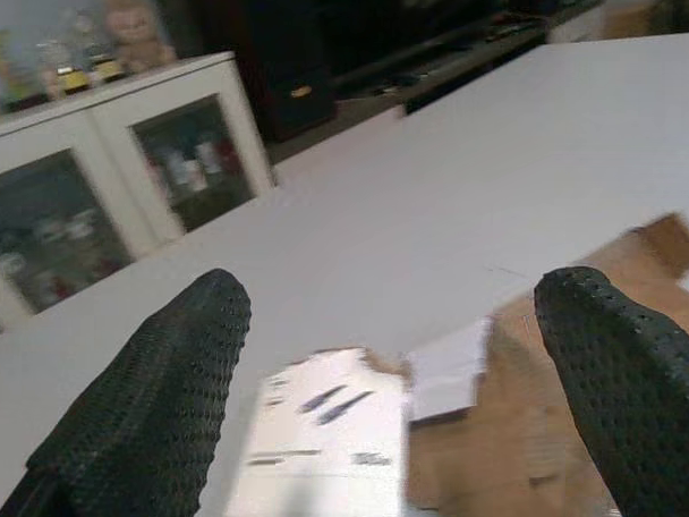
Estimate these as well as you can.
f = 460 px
Input: Depth estimate for pixel (82, 200), please. (in millimeters) Format: JSON
Output: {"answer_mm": 952}
Input: What depth would a depth sensor at the camera report for pixel (143, 57) in millimeters? Format: JSON
Output: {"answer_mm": 1136}
Input: how far is it pixel (606, 330) to pixel (54, 229)
(in millimeters) Format: JSON
Output: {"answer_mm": 1087}
Input: how far behind pixel (173, 465), depth-wise, is pixel (110, 195) in millimeters? Format: JSON
Output: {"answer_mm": 902}
Input: i need the depth for pixel (54, 229)
(in millimeters) Format: JSON
Output: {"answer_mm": 950}
